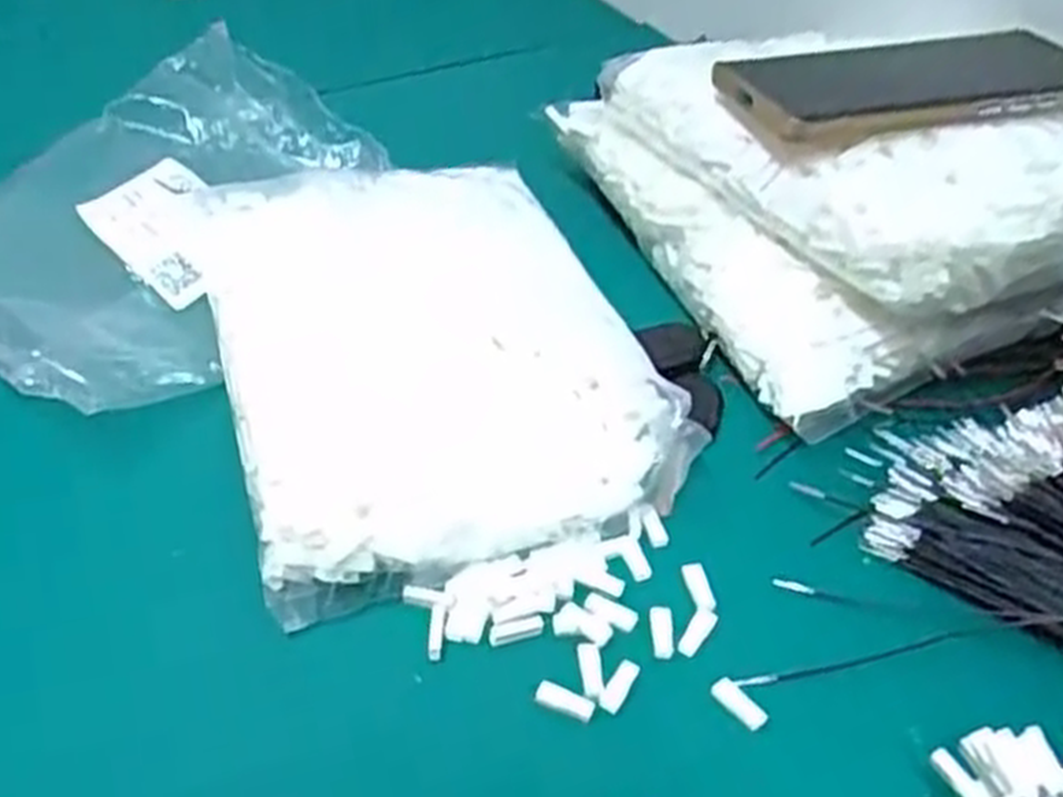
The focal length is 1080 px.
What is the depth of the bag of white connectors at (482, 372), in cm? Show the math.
Edges: (251, 513), (703, 427)
Real size ≈ 20.3 cm
Size in pixels = √((703 - 251)² + (513 - 427)²) = 460 px
Depth = focal length × real size / size in pixels = 1080 × 20.3 / 460 = 47.7 cm
